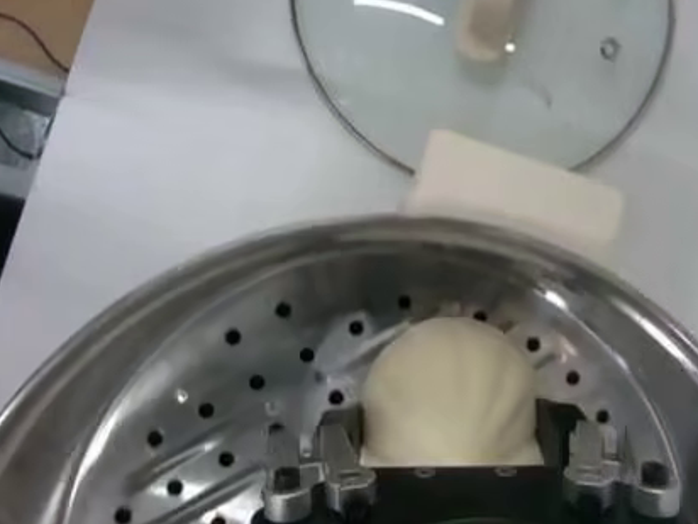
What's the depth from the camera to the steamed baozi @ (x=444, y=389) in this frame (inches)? roughly 8.6 in
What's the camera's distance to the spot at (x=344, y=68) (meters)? roughly 0.403 m
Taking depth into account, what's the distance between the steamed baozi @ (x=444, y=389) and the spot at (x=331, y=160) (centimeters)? roughly 22.5 cm
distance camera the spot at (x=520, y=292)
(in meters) roughly 0.250 m
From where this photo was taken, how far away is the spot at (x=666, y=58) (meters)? roughly 0.389 m
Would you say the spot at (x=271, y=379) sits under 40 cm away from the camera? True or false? true
